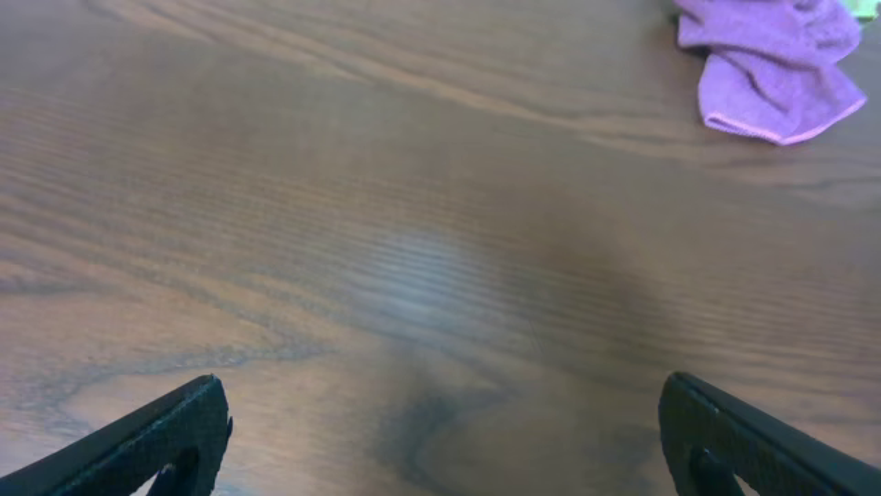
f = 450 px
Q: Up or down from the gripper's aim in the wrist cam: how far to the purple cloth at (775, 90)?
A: Up by 4.0 cm
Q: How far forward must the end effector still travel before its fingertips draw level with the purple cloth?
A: 28.0 cm
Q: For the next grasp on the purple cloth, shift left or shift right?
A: Right
